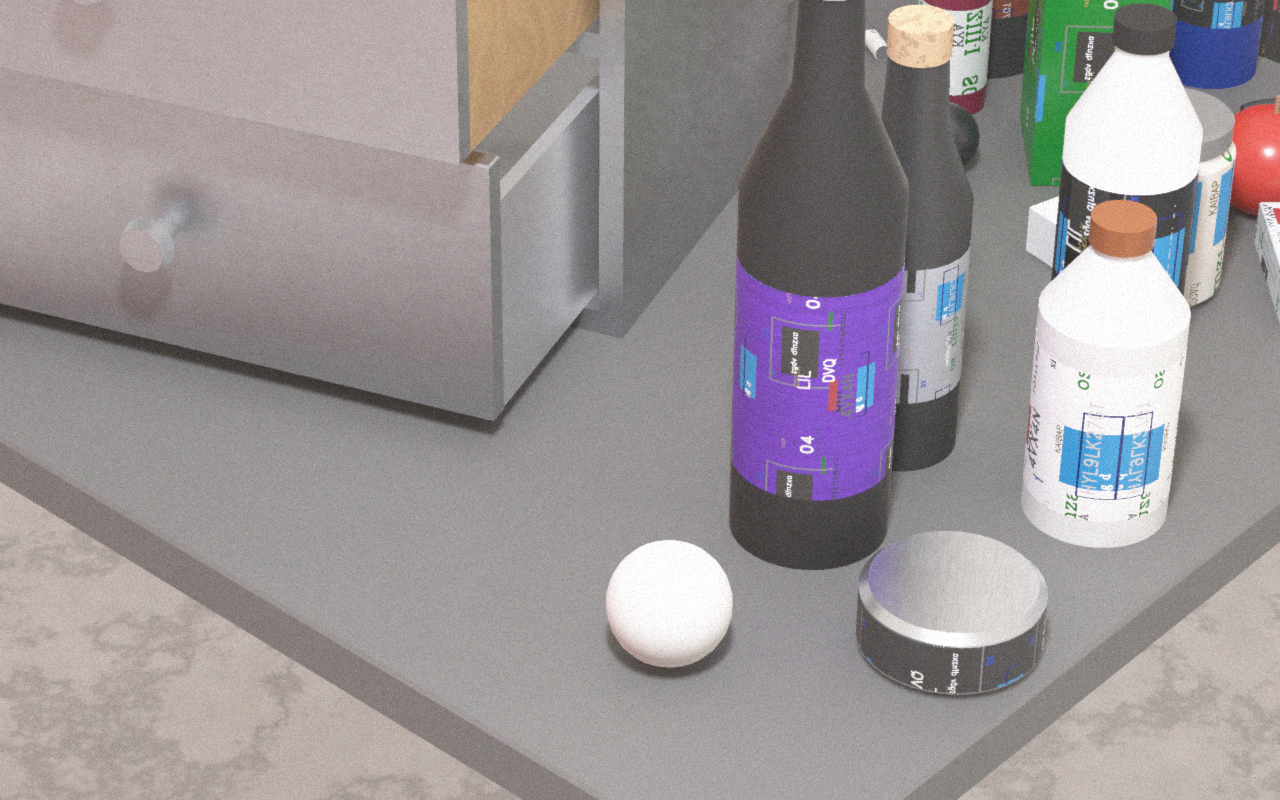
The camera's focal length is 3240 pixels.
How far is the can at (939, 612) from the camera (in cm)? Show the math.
Actual span ≈ 8.3 cm
Endpoints: (857, 608), (1045, 618)
Span in the image = √((1045 − 857)² + (618 − 608)²) = 188 px
Distance from the camera = focal length × actual span / span in the image = 3240 × 8.3 / 188 = 143.0 cm
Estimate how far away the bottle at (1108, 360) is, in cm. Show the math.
Actual span ≈ 16.8 cm
Endpoints: (1091, 546), (1124, 200)
Span in the image = √((1124 − 1091)² + (546 − 200)²) = 348 px
Distance from the camera = focal length × actual span / span in the image = 3240 × 16.8 / 348 = 156.4 cm
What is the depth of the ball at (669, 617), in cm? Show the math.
Actual span ≈ 5.6 cm
Endpoints: (669, 540), (669, 666)
Span in the image = 666 − 540 = 126 px
Distance from the camera = focal length × actual span / span in the image = 3240 × 5.6 / 126 = 144.0 cm
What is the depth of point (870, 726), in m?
1.422
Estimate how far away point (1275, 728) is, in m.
2.624
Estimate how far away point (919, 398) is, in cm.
156.3
